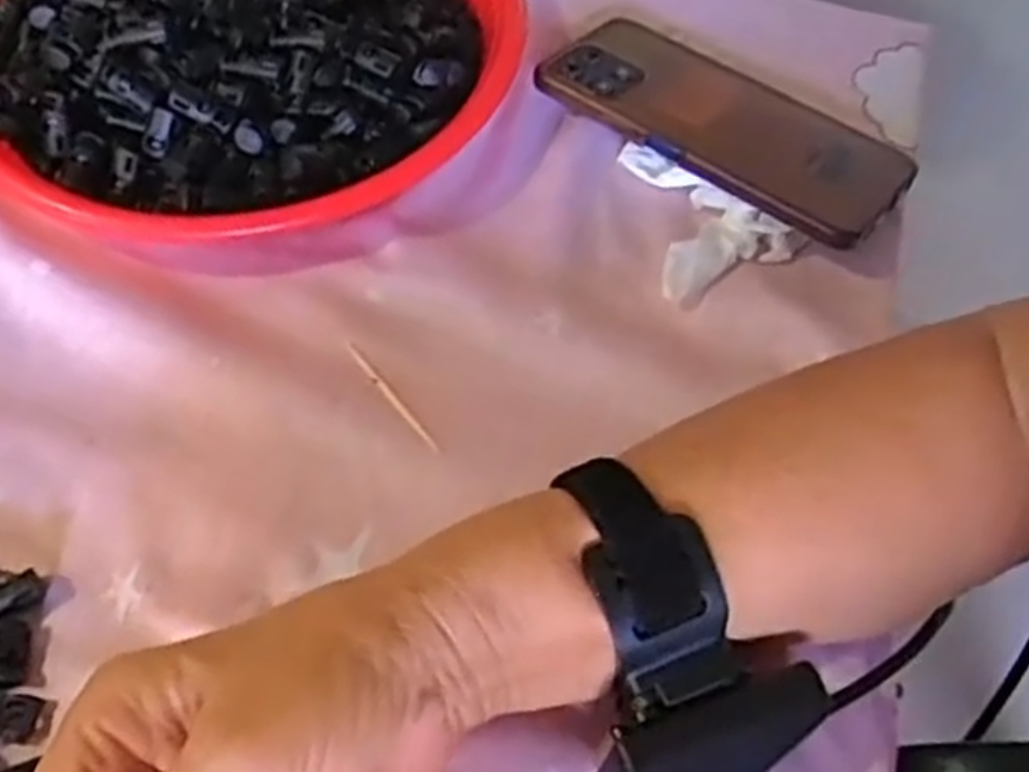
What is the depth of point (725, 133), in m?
0.459
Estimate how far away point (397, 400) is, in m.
0.388
